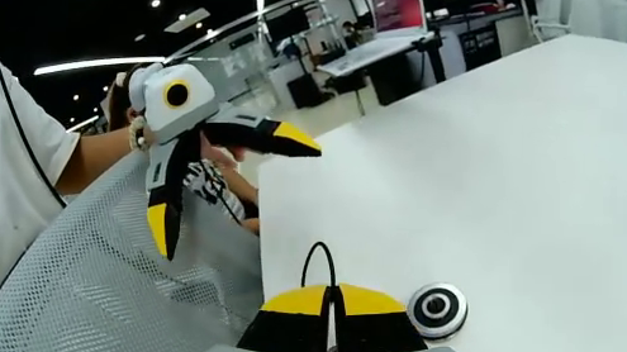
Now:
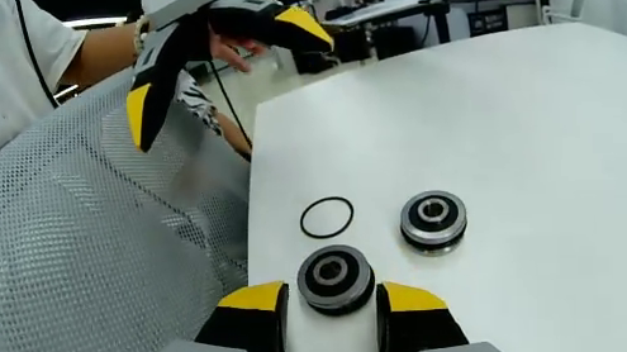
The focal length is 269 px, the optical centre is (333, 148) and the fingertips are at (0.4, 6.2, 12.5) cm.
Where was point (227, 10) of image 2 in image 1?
[221, 124]
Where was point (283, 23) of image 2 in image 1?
[278, 137]
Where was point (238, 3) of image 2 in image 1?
[232, 118]
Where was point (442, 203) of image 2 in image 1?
[444, 297]
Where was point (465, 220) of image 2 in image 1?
[466, 308]
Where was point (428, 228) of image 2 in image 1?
[433, 324]
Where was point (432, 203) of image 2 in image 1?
[434, 298]
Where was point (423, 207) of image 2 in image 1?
[427, 303]
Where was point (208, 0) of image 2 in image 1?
[204, 117]
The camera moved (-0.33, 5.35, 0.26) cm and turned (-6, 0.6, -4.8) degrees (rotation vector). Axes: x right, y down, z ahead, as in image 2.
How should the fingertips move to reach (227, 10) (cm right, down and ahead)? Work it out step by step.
Same point in image 1: (221, 124)
Lens distortion: too large to triangulate
Depth by eye ≈ 18.6 cm
Right of the camera ≈ -8.6 cm
Down from the camera ≈ -11.3 cm
Offset = (right, down, depth) - fingertips = (-8.6, -11.3, 18.6) - (0.4, 6.2, 12.5) = (-9.0, -17.5, 6.1) cm
Is that point where the fingertips would close? no
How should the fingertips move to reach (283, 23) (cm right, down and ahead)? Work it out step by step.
Same point in image 1: (278, 137)
Lens distortion: too large to triangulate
Depth by eye ≈ 16.5 cm
Right of the camera ≈ -3.4 cm
Down from the camera ≈ -8.5 cm
Offset = (right, down, depth) - fingertips = (-3.4, -8.5, 16.5) - (0.4, 6.2, 12.5) = (-3.8, -14.7, 4.0) cm
Is that point where the fingertips would close? no
